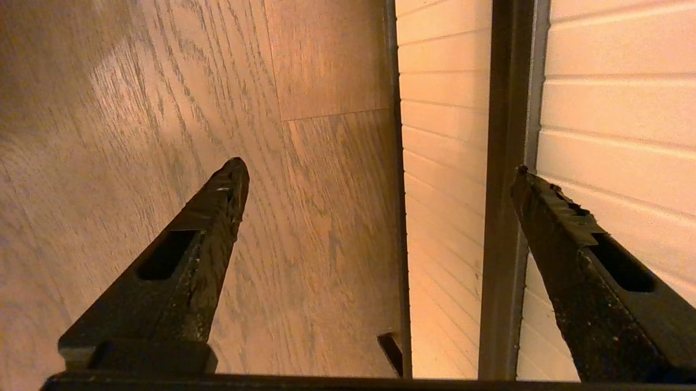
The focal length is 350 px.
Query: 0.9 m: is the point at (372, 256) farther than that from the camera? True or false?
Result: false
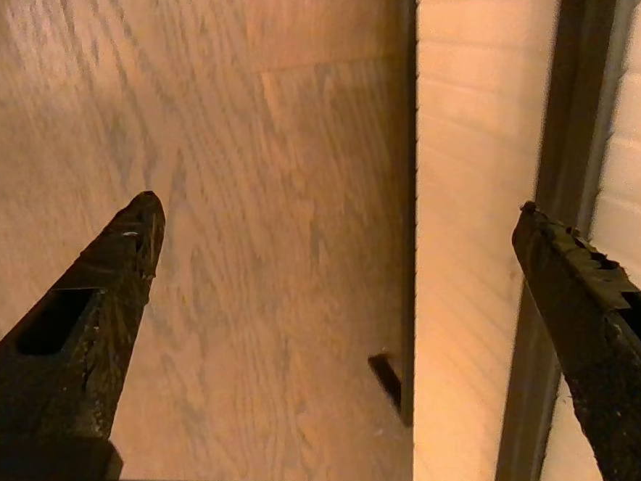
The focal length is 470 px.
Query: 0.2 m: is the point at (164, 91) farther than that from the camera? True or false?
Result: true
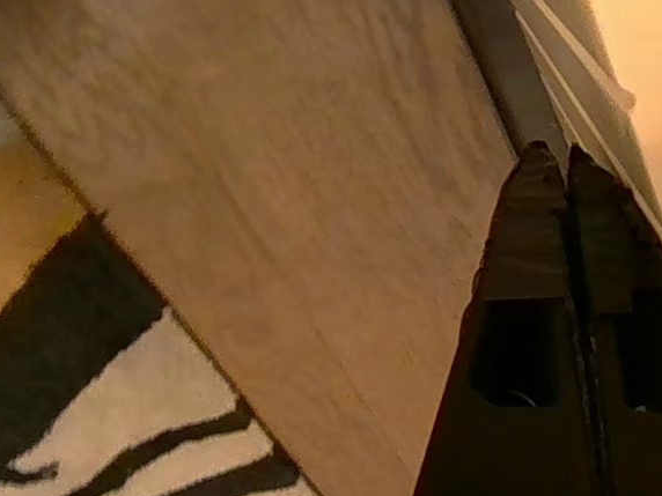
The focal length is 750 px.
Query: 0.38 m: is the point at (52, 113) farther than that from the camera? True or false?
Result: true
